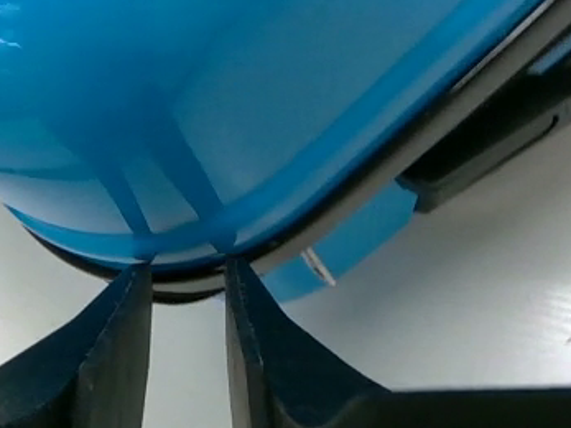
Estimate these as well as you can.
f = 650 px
Prompt: What distance separates the point at (318,331) from the camera (cm)?
Response: 27.7

Prompt: is the point at (548,339) behind the point at (305,236) depth-wise
Yes or no?
Response: Yes

Prompt: Do you think the point at (56,270) or the point at (468,237) is closer to the camera?
Response: point at (468,237)

